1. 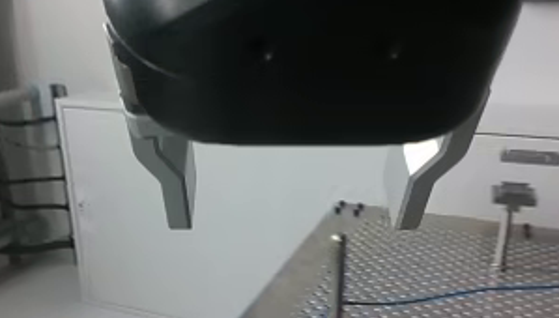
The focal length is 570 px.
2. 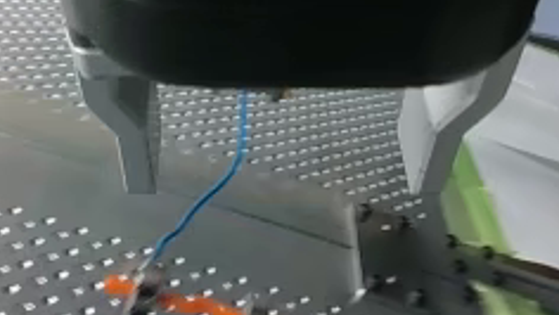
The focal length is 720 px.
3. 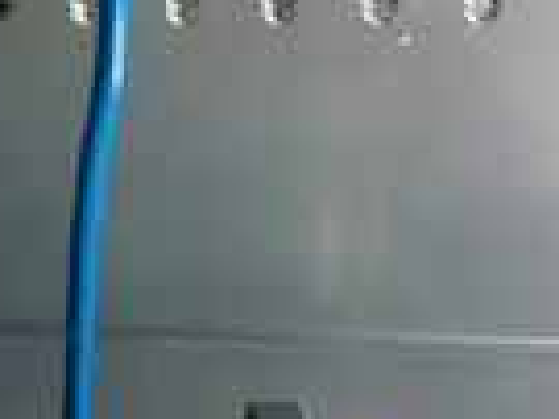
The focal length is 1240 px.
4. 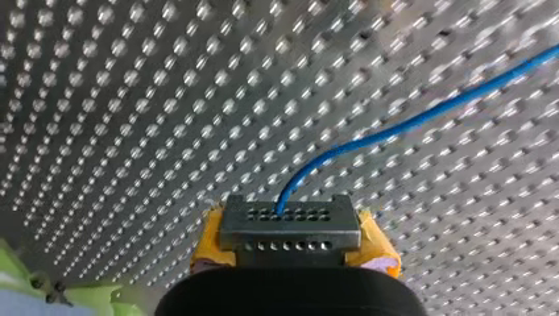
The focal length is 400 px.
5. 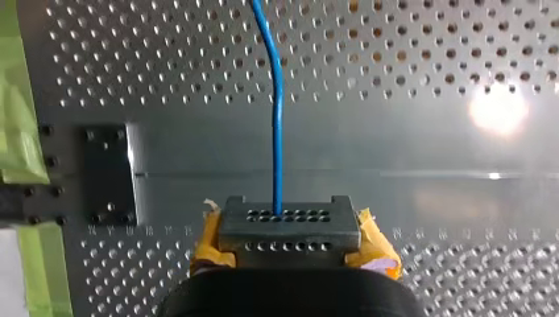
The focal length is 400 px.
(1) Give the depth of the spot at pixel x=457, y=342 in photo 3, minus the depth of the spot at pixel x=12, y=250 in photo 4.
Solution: -0.15m
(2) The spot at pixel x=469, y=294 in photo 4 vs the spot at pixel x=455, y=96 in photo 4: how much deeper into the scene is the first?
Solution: roughly 0.11m
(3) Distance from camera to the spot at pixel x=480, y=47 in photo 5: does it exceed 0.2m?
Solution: yes
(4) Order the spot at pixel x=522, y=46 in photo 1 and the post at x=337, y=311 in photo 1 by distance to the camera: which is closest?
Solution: the post at x=337, y=311 in photo 1
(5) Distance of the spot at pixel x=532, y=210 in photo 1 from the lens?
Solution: roughly 1.29m
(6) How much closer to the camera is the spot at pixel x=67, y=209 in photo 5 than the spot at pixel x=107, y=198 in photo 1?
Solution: 1.33m
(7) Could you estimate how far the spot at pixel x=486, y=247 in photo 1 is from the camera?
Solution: roughly 0.78m
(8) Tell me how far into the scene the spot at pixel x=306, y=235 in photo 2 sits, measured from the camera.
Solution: roughly 0.50m
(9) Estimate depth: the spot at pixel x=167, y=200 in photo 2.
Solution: roughly 0.47m
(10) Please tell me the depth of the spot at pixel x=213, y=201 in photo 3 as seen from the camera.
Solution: roughly 0.27m
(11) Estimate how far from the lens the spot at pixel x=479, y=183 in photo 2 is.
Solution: roughly 0.66m
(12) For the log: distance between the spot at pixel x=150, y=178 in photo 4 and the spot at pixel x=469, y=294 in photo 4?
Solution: roughly 0.27m
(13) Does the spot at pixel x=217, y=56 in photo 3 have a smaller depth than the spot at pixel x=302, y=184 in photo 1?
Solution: yes
